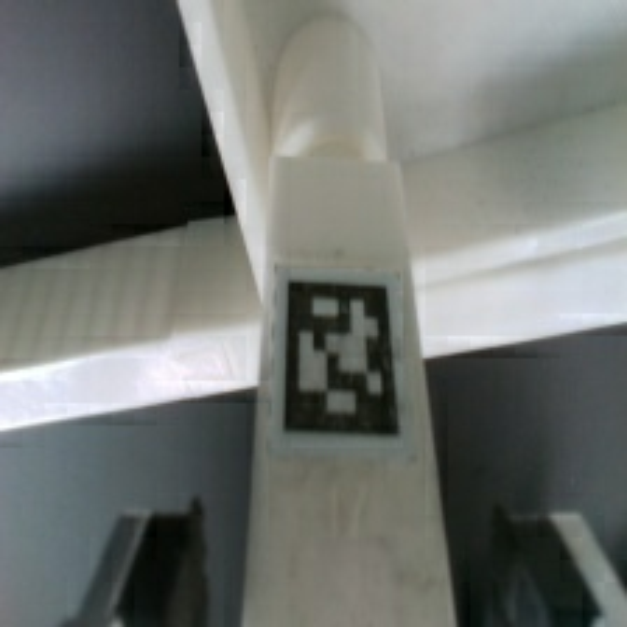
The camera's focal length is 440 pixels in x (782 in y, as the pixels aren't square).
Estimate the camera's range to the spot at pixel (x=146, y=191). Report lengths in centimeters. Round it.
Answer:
16
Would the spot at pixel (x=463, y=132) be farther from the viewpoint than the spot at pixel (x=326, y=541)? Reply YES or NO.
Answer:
YES
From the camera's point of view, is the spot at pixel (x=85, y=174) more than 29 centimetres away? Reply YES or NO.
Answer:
NO
